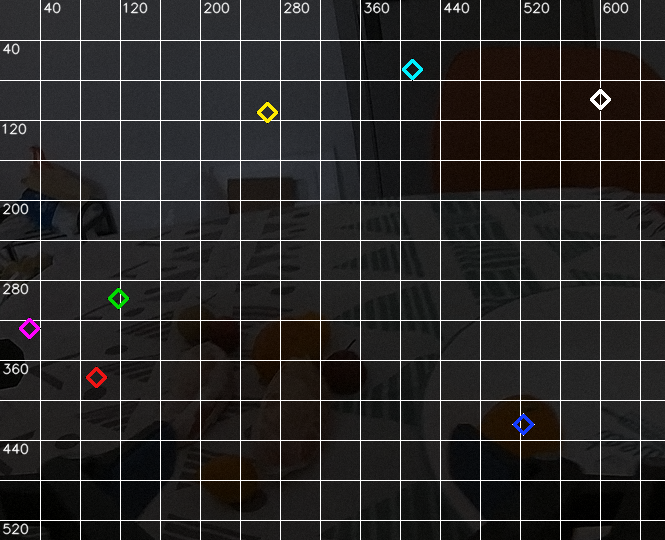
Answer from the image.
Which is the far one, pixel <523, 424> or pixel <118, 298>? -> Pixel <118, 298>.
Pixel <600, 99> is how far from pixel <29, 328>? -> 865 mm.
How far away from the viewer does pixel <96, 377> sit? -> 328 mm.
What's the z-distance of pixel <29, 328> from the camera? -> 414 mm.
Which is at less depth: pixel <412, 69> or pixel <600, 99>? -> Pixel <600, 99>.
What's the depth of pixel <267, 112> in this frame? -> 1717 mm.
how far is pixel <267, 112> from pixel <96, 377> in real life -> 1527 mm.
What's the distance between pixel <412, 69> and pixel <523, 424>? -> 1607 mm.
